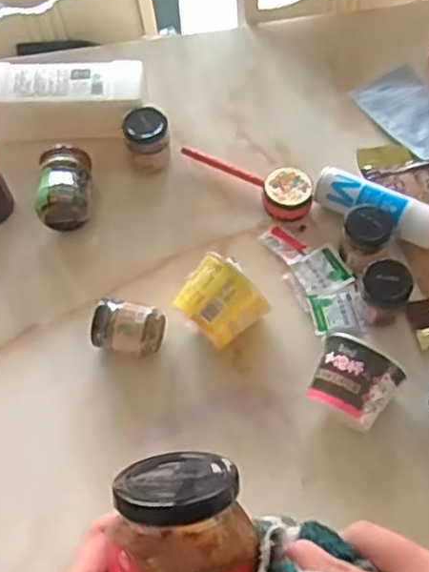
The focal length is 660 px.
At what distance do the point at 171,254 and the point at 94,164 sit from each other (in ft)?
0.530

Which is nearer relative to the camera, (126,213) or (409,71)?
(126,213)

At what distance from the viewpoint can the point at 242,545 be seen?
29.9 centimetres

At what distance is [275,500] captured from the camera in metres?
0.673

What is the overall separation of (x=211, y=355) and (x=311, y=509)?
0.688 ft

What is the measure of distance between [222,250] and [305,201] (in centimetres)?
12.3

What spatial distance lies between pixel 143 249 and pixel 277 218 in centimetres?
17.7

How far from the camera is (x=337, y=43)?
1023 mm

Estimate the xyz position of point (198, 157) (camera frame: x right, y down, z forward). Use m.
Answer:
(-0.020, -0.173, 0.902)

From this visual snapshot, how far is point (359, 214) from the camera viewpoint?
2.553 feet

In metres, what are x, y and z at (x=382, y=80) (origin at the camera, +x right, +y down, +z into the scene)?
(0.258, -0.315, 0.999)

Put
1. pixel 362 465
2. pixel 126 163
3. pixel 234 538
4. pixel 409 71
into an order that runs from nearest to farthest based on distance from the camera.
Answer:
1. pixel 234 538
2. pixel 362 465
3. pixel 126 163
4. pixel 409 71

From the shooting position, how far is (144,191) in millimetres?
887

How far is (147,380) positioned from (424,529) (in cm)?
33.9

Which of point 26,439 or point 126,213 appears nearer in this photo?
point 26,439

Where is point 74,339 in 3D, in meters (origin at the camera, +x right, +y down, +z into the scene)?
(-0.160, 0.063, 0.780)

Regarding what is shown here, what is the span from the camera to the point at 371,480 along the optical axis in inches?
26.98

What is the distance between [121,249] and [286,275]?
21.2cm

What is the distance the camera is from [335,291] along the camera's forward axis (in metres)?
0.810

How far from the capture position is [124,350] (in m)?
0.752

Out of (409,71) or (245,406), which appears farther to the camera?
(409,71)

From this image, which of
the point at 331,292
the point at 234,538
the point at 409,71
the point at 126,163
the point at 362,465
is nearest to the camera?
the point at 234,538

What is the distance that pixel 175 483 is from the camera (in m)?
0.310
